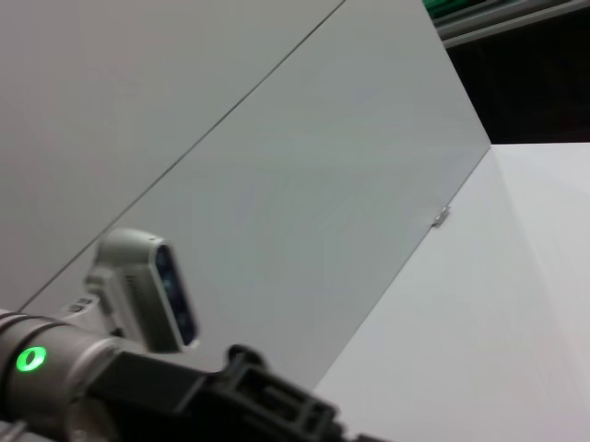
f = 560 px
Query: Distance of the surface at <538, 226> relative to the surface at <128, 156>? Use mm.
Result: 597
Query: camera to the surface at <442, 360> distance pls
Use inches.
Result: 29.8
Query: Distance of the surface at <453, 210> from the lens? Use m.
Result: 0.969
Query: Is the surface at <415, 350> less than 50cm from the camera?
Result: Nope.
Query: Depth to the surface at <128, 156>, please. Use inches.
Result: 26.3
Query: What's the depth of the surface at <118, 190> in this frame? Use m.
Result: 0.668
